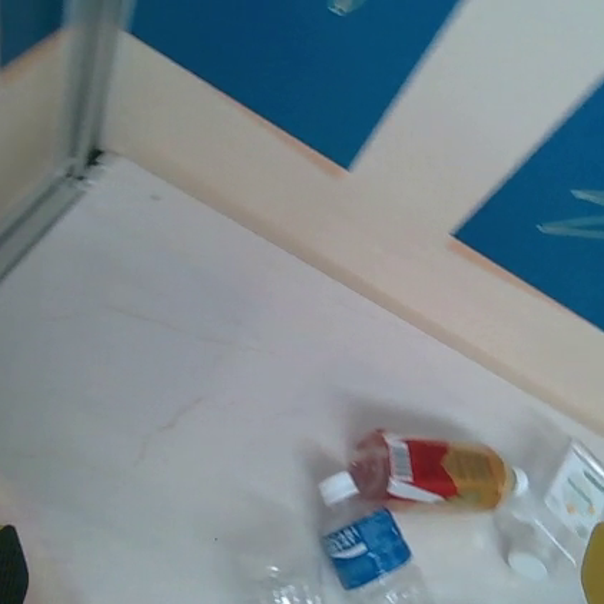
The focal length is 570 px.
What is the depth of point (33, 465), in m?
0.43
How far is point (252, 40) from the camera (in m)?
0.50
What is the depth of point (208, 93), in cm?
54.8
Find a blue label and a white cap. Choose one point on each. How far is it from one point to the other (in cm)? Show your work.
Blue label: pixel (367, 550), depth ≈ 44.4 cm
White cap: pixel (338, 487), depth ≈ 47.9 cm
Gap across the image ≈ 4.6 cm
Depth gap = 47.9 − 44.4 = 3.5 cm
Total distance = √(gap across the image² + depth gap²) = √(4.6² + 3.5²) = 5.8 cm
